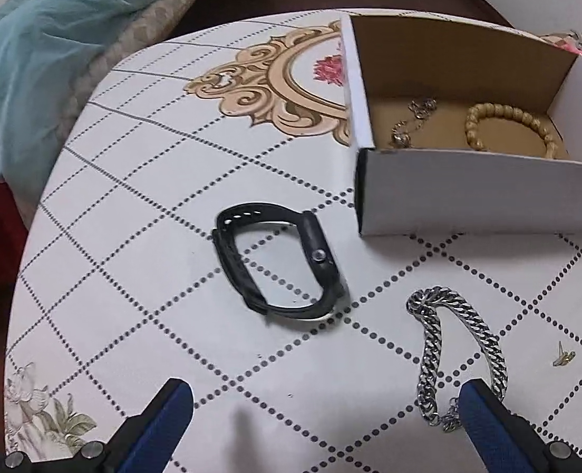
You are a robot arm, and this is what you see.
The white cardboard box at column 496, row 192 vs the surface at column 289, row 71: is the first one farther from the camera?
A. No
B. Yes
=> A. No
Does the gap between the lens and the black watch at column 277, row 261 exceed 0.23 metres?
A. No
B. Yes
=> A. No
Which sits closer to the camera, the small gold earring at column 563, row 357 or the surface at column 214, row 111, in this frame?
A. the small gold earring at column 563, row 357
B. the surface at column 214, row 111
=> A. the small gold earring at column 563, row 357
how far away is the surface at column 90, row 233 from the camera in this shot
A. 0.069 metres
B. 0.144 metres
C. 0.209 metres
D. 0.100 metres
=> C. 0.209 metres
